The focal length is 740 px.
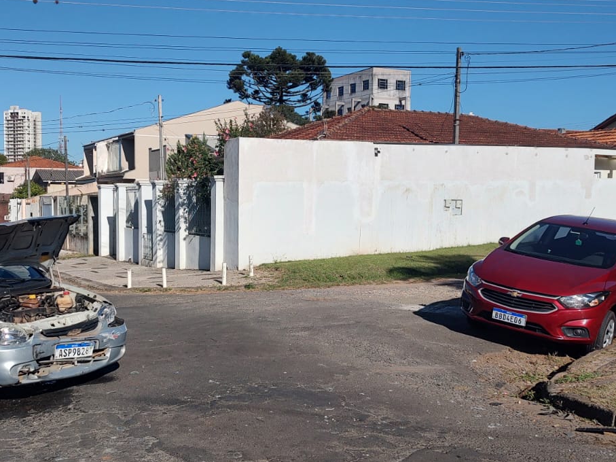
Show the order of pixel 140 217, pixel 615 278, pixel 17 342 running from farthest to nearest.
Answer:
1. pixel 140 217
2. pixel 615 278
3. pixel 17 342

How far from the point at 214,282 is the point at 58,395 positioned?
11150mm

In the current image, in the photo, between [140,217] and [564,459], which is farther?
[140,217]

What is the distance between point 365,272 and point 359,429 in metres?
12.0

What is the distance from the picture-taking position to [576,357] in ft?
32.0

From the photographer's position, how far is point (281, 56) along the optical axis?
5363cm

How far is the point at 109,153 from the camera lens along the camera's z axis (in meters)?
48.5

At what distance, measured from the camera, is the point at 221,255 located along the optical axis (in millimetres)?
20708

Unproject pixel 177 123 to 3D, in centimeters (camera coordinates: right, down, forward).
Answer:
(-842, -693, 4717)

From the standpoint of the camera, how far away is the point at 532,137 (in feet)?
115

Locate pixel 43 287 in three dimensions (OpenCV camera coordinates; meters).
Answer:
(-2.91, 0.62, 7.89)

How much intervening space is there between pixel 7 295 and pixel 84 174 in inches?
2235

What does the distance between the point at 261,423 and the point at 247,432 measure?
0.89ft

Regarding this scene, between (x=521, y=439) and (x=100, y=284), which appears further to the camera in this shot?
(x=100, y=284)

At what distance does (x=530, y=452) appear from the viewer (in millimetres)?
5985

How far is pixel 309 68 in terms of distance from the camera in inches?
2004

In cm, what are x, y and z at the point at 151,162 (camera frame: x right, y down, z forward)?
(-846, -369, 3946)

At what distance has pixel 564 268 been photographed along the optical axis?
9.90m

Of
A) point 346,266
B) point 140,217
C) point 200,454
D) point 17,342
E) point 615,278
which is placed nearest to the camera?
point 200,454

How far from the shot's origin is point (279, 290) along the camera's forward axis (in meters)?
16.5

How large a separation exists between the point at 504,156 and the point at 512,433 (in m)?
19.5

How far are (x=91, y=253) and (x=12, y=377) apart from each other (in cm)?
2384

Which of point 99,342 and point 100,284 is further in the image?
point 100,284
